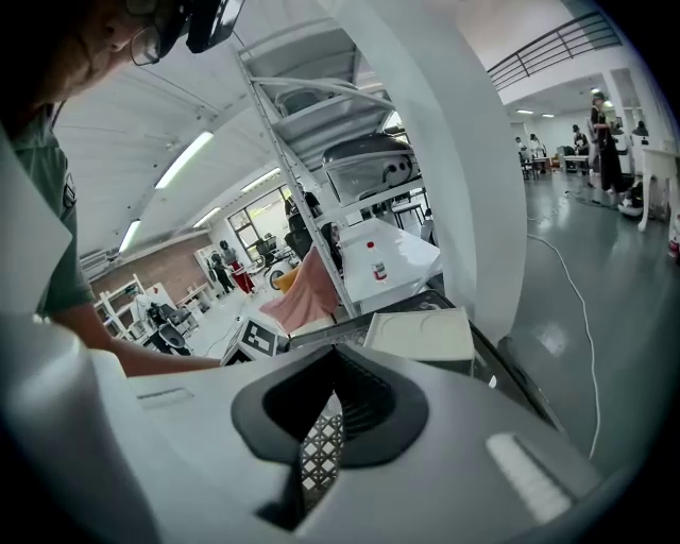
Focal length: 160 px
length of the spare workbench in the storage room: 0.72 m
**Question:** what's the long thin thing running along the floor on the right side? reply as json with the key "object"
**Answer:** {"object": "white cable"}

**Question:** In this picture, how far from the camera is pixel column 362, row 237? I need it in mm. Digits only.
**Answer:** 1607

**Question:** What's the camera-distance offset of pixel column 405, row 286 beyond the box seen at column 421, row 336? I need it in mm. Digits only.
**Answer:** 380

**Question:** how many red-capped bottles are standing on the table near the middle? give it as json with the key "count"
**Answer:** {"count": 1}

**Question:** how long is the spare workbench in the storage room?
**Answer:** the spare workbench is 0.72 m long.

**Question:** Estimate the true distance between pixel column 266, row 245 and the box seen at column 421, row 336. I need it in mm. Digits only.
**Answer:** 4993

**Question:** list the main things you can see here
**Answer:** people, metal shelves, table, bottle, pink cloth, column, cable, ceiling lights

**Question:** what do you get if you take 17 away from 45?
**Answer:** 45 minus 17 is 28.

**Question:** Along the viewing direction, how far away is pixel column 379, row 162? I need it in mm. Digits only.
**Answer:** 517

